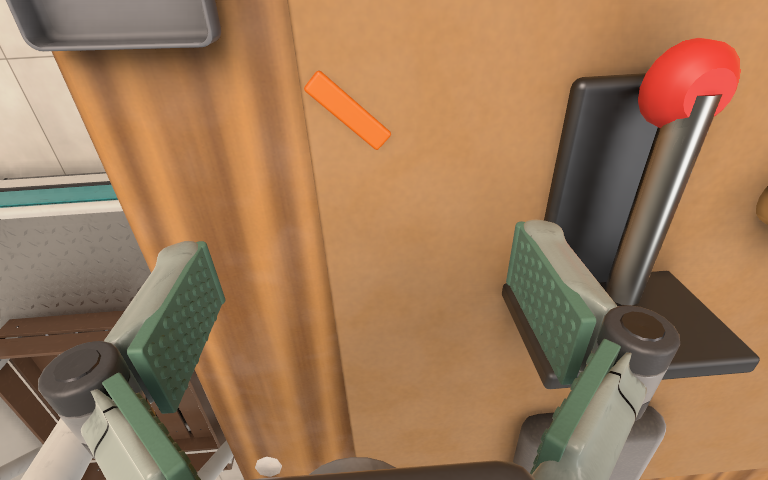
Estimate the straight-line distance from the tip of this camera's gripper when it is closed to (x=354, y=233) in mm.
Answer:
121

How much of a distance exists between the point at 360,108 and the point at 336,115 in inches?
0.51

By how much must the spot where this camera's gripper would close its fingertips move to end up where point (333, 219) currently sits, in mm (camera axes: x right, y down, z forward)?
(-24, -19, 113)

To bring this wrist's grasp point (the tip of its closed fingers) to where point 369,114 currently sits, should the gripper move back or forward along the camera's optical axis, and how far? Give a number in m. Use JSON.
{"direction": "forward", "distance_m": 0.079}

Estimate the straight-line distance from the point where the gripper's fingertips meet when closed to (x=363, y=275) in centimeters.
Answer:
14.0

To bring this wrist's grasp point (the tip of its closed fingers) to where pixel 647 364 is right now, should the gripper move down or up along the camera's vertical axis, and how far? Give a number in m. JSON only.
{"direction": "down", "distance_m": 0.020}

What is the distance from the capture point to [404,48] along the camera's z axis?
199 mm

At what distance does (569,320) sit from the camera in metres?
0.099

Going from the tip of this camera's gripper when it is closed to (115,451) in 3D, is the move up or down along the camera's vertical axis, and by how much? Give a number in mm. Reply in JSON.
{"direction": "down", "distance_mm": 34}

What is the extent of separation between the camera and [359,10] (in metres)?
0.189

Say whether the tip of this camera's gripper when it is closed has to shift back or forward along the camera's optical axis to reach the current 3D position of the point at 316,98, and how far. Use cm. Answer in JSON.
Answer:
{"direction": "forward", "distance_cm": 7.2}

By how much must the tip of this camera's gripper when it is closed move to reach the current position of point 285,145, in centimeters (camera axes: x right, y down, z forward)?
(-4.8, -5.9, 9.2)

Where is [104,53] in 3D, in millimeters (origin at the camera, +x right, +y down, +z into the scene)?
(-134, -89, 197)

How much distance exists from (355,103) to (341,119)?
0.011m

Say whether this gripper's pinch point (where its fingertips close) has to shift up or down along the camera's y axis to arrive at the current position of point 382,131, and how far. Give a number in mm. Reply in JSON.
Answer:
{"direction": "up", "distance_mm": 64}

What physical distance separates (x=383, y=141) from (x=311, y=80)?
48 millimetres

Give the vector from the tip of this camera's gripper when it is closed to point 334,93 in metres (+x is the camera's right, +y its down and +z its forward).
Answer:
(-0.019, -0.080, 0.071)

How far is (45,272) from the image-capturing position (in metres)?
0.903

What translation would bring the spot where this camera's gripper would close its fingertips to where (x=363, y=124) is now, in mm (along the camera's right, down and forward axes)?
(-4, -67, 80)

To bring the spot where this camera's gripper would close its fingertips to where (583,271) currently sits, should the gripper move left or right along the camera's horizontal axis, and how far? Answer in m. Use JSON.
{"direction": "right", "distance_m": 0.059}
